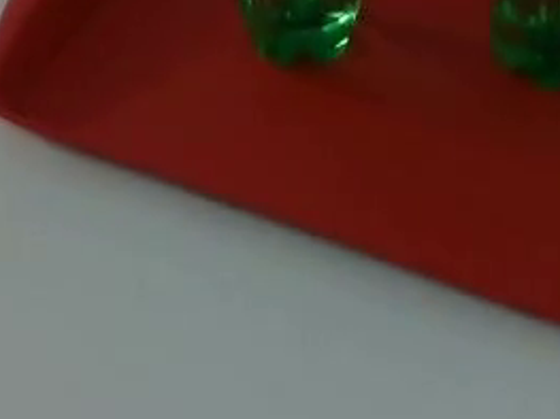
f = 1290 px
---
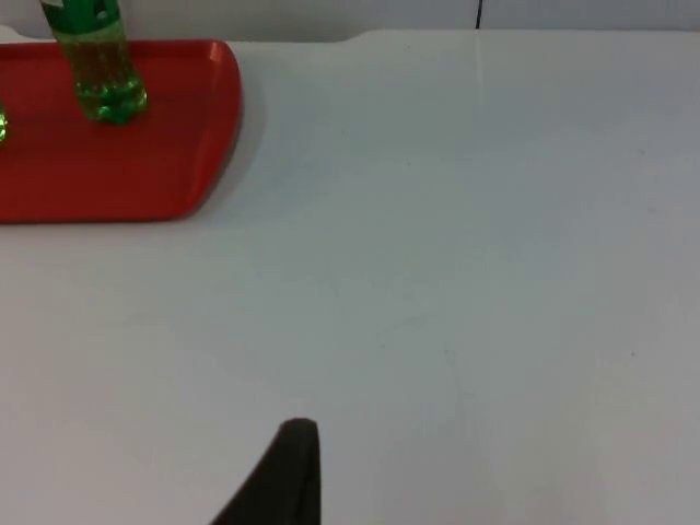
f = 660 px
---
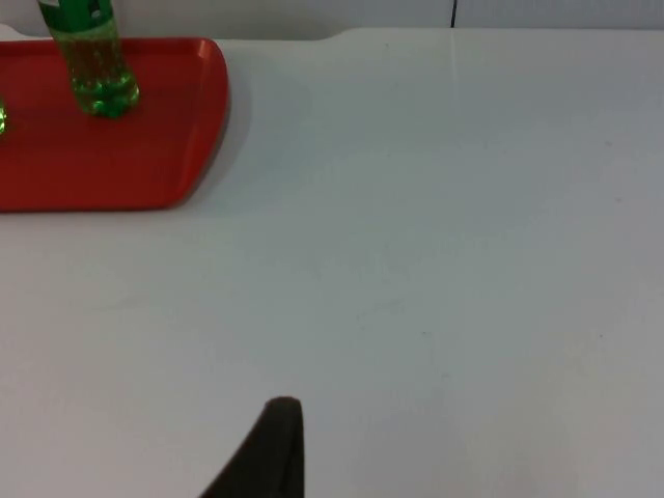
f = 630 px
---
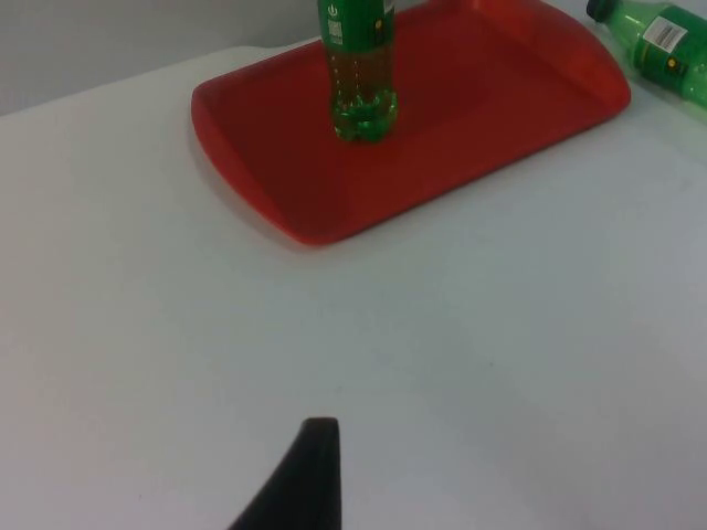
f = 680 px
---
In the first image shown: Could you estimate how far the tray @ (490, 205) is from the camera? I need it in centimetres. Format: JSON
{"answer_cm": 58.0}
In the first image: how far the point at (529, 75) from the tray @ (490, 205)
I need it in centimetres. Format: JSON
{"answer_cm": 8.2}
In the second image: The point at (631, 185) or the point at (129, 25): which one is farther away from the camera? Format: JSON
{"answer": "point at (129, 25)"}
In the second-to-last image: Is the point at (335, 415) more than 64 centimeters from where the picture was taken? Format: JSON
{"answer": false}
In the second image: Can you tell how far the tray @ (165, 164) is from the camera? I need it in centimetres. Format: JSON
{"answer_cm": 59.0}
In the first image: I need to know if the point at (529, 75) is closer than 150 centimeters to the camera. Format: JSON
{"answer": true}
